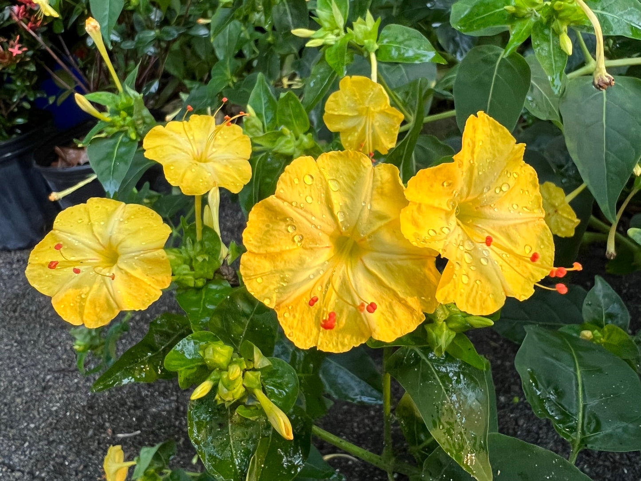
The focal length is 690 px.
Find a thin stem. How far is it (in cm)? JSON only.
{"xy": [613, 227], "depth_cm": 15.5}
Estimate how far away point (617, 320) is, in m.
0.170
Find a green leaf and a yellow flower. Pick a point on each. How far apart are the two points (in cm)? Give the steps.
Green leaf: at (412, 135), depth ≈ 12.8 cm
Yellow flower: at (481, 219), depth ≈ 12.9 cm
Difference across the image ≈ 2.0 cm
Depth difference = 12.9 − 12.8 = 0.1 cm
Distance = √(difference across the image² + depth difference²) = √(2.0² + 0.1²) = 2.0 cm
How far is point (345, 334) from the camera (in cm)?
12.4
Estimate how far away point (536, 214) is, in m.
0.128
